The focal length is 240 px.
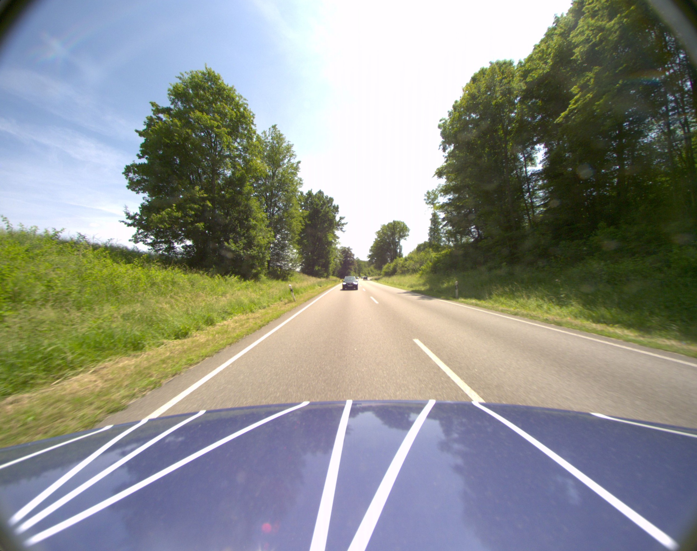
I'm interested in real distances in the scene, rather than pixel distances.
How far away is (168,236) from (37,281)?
10.4 m

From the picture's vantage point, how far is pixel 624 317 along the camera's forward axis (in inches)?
292

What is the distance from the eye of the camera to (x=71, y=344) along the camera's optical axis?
4495mm

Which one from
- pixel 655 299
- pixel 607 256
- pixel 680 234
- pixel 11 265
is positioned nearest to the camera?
pixel 11 265

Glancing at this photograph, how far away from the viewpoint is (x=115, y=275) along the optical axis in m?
9.62

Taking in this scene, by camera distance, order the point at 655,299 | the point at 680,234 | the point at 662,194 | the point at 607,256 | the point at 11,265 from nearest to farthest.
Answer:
1. the point at 11,265
2. the point at 655,299
3. the point at 680,234
4. the point at 607,256
5. the point at 662,194

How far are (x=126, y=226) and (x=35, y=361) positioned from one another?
54.2 feet

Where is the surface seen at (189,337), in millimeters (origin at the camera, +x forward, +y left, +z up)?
(7070, 4626, -1704)

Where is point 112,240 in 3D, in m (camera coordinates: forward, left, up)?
(14.58, 14.15, 2.23)

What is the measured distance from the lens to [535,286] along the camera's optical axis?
49.3 ft

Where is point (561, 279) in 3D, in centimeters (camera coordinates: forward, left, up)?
(1435, -1244, -10)

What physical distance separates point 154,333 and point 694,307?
15758 mm

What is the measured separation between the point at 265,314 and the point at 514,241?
26120 millimetres

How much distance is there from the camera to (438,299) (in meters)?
16.0

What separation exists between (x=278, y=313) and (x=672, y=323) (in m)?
13.2

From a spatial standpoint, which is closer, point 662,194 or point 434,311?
point 434,311

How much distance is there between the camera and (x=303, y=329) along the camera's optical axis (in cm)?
789

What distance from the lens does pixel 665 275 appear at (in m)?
10.4

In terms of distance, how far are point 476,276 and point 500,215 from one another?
6.95 metres

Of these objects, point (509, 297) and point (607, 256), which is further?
point (607, 256)

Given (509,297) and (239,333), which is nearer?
(239,333)

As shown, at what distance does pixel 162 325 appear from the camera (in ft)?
22.8

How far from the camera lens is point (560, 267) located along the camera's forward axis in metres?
16.1
